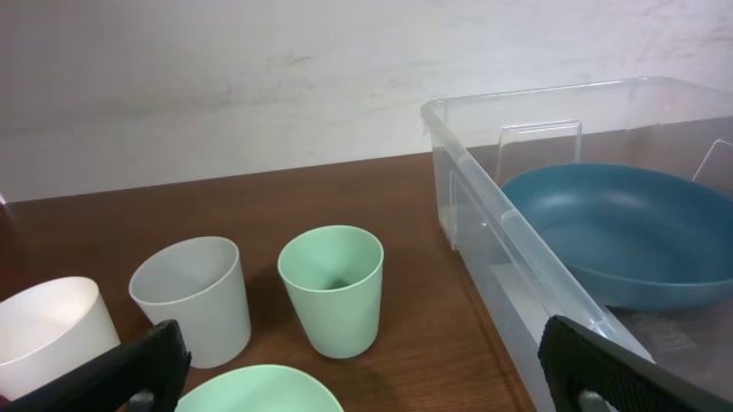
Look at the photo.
If the white cup near (x=187, y=284) is struck on the side facing away from the mint-green cup near (x=332, y=258), which way does it get knocked from the camera's view, left or right?
right
Sliding the mint-green cup near (x=332, y=258) straight sideways in the image until it meets the white cup near (x=187, y=284), which direction would it travel: right or left?
left
